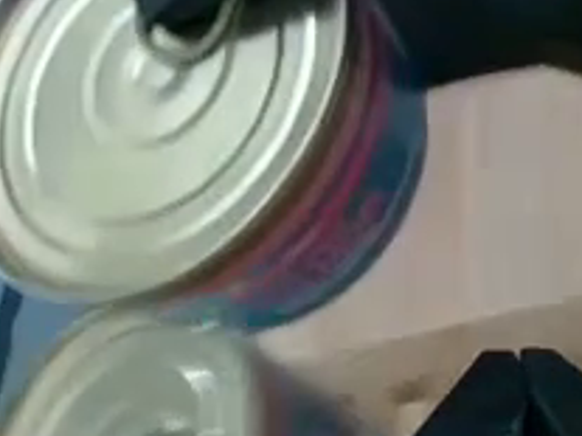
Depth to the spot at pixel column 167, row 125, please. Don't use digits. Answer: Seventeen centimetres.
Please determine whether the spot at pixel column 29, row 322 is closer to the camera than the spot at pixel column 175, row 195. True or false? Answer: False.
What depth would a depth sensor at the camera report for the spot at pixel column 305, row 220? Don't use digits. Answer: Sixteen centimetres.
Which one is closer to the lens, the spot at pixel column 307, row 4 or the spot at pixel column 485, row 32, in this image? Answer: The spot at pixel column 307, row 4.
